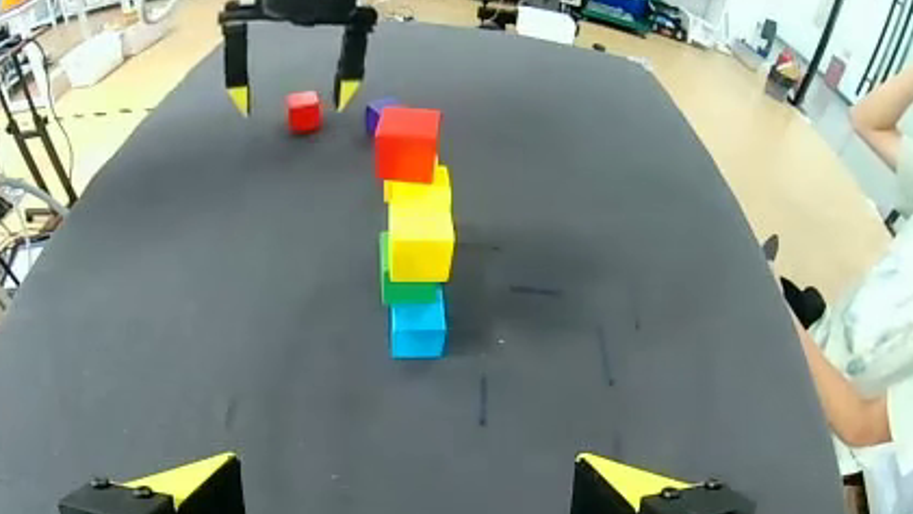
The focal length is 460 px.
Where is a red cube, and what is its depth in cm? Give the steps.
Location: (406, 133)
Opposite edges: (375, 141), (435, 147)
Apparent size = sqrt((435 - 375)^2 + (147 - 141)^2) = 60 px
Physical size ≈ 3.0 cm
Depth = focal length * physical size / apparent size = 460 * 3.0 / 60 = 23.0 cm
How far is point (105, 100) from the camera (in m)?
1.844
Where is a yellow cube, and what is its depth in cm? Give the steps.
Location: (421, 230)
Opposite edges: (421, 204), (421, 280)
Apparent size = 280 - 204 = 76 px
Physical size ≈ 3.7 cm
Depth = focal length * physical size / apparent size = 460 * 3.7 / 76 = 22.4 cm
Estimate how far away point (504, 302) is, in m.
0.304
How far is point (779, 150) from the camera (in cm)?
203.9
